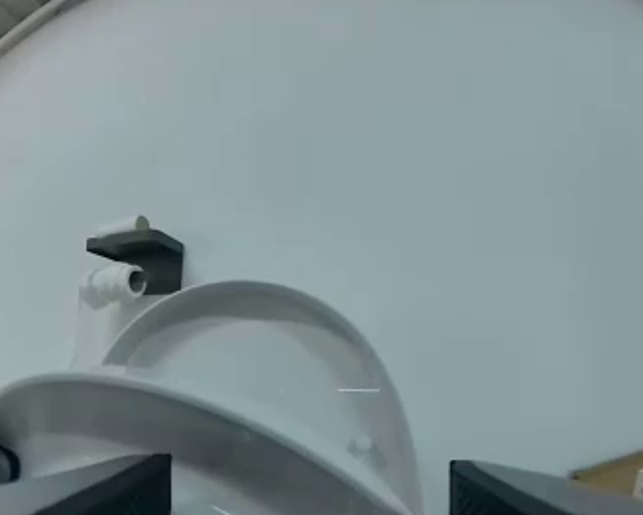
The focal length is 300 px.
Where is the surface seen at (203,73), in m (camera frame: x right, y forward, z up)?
(-0.285, 0.682, 0.470)

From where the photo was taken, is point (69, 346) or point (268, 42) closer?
point (69, 346)

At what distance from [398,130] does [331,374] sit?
0.487 metres

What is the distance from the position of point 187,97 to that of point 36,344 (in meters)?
0.704

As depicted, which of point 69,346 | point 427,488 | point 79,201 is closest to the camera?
point 427,488

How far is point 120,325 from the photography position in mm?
513

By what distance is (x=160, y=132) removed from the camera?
0.640 metres

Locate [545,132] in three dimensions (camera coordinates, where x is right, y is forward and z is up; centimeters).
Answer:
(46.9, 54.7, 28.2)

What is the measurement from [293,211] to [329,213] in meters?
0.064

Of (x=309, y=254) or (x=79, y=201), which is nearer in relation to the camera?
(x=309, y=254)

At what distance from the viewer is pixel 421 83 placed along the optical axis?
1.975 ft

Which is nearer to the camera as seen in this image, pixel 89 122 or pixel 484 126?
pixel 484 126

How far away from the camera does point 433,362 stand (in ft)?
1.447

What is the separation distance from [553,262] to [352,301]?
0.376 metres

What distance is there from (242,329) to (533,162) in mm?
617

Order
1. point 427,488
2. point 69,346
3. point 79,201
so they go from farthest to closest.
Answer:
point 79,201
point 69,346
point 427,488

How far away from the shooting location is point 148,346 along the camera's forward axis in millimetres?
287

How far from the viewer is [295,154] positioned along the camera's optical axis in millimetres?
576

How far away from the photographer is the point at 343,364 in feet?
0.918

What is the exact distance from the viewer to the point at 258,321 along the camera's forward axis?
30.7 centimetres

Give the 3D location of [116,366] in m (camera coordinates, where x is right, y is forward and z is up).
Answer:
(-0.220, 0.263, -0.109)

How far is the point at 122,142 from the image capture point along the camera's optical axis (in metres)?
0.651

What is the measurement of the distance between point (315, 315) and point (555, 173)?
574 millimetres
